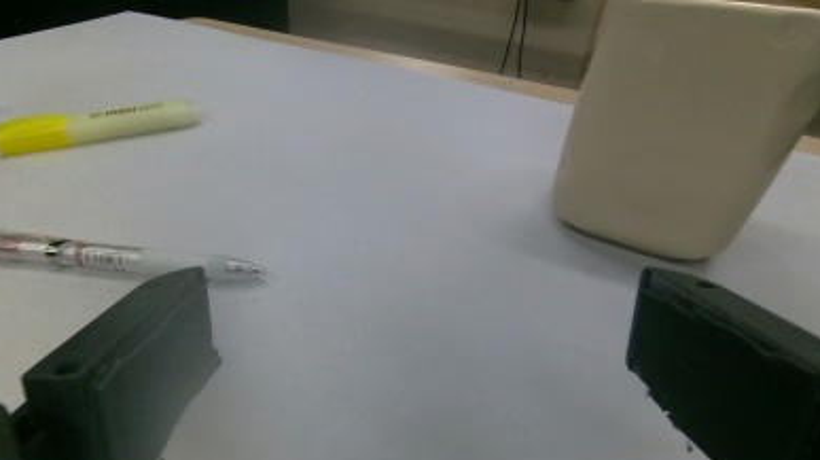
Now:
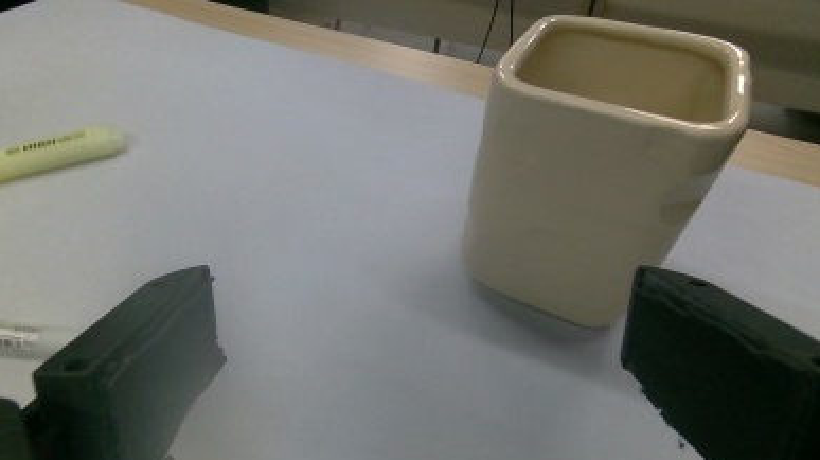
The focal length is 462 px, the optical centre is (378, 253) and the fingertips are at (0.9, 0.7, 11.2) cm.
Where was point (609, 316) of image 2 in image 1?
[708, 249]
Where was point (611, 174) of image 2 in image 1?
[732, 77]
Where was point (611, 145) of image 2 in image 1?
[736, 43]
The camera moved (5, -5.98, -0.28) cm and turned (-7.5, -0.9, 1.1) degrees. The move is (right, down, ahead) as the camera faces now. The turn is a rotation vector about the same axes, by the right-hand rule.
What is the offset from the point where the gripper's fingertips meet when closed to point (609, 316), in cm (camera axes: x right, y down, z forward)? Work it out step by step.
Same point in image 1: (708, 249)
Lens distortion: small
Corrected for the turn = (708, 249) rotated by (7.5, 0.9, -1.1) degrees = (722, 181)
Shift in y = 181 - 316 = -135 px
Pixels from centre = 181 - 253 = -72 px
Depth = (focal length * move down - pixels from centre * move ahead) / shift = (462 * (-5.98) - (-72) * (-0.28)) / (-135) = (-2762.76 - 20.16) / (-135) = -2782.92 / (-135) = 20.6 cm
Right of the camera = (x - centre x) * depth / focal length = (609 - 378) * 20.6 / 462 = 10.3 cm
Down from the camera = (y - centre y) * depth / focal length = (316 - 253) * 20.6 / 462 = 2.8 cm
Offset = (right, down, depth) - fingertips = (10.3, 2.8, 20.6) - (0.9, 0.7, 11.2) = (9.4, 2.1, 9.4) cm
Between the fingers? no
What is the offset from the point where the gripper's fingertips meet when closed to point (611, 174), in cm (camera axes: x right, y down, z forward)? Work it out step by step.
Same point in image 1: (732, 77)
Lens distortion: small
Corrected for the turn = (732, 77) rotated by (7.5, 0.9, -1.1) degrees = (762, -7)
Shift in y = -7 - 174 = -181 px
Pixels from centre = -7 - 253 = -260 px
Depth = (focal length * move down - pixels from centre * move ahead) / shift = (462 * (-5.98) - (-260) * (-0.28)) / (-181) = (-2762.76 - 72.8) / (-181) = -2835.56 / (-181) = 15.7 cm
Right of the camera = (x - centre x) * depth / focal length = (611 - 378) * 15.7 / 462 = 7.9 cm
Down from the camera = (y - centre y) * depth / focal length = (174 - 253) * 15.7 / 462 = -2.7 cm
Offset = (right, down, depth) - fingertips = (7.9, -2.7, 15.7) - (0.9, 0.7, 11.2) = (7.0, -3.4, 4.5) cm
Between the fingers? no
